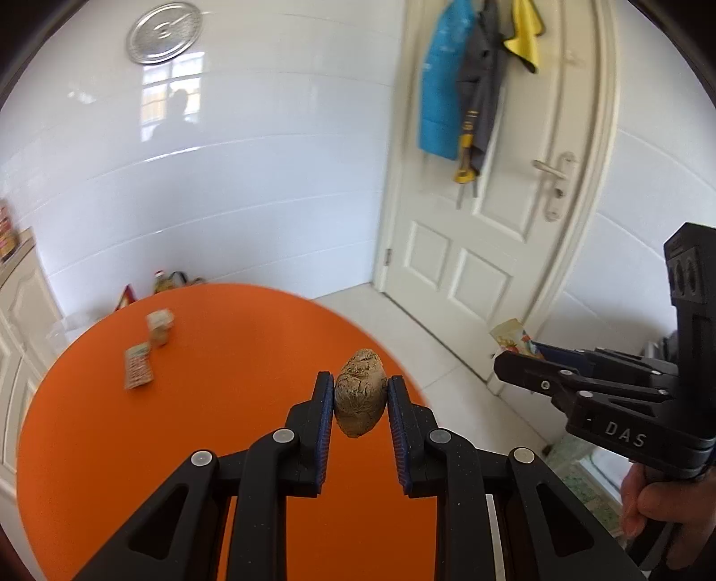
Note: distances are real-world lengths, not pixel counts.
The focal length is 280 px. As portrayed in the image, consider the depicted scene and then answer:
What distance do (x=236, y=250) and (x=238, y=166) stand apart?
1.106 feet

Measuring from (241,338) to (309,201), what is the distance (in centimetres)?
78.3

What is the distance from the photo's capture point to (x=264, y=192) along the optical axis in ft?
3.037

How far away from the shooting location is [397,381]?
0.361 feet

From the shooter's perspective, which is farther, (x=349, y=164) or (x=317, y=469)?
(x=349, y=164)

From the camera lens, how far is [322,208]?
1.041m

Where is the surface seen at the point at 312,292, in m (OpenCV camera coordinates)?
(-0.211, -0.044, 1.285)

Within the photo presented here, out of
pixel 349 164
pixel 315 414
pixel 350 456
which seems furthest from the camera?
pixel 349 164

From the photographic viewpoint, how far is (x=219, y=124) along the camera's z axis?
712mm

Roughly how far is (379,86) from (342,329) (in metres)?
0.935

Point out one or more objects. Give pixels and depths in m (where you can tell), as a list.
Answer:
- pale crumpled wad (160, 325)
- round orange table (215, 402)
- white door (501, 224)
- brown crumpled paper ball (360, 398): 0.104 m
- red-checked wrapper (138, 369)

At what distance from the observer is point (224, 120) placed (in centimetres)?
70.9

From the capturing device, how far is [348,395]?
0.342 feet

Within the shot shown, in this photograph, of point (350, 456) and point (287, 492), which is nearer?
point (287, 492)

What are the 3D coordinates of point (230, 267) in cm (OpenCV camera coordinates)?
(-52.6, -14.2, 105.5)

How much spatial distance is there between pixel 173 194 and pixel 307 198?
0.518 m

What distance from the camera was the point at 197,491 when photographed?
0.158ft

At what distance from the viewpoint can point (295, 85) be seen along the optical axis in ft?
2.335
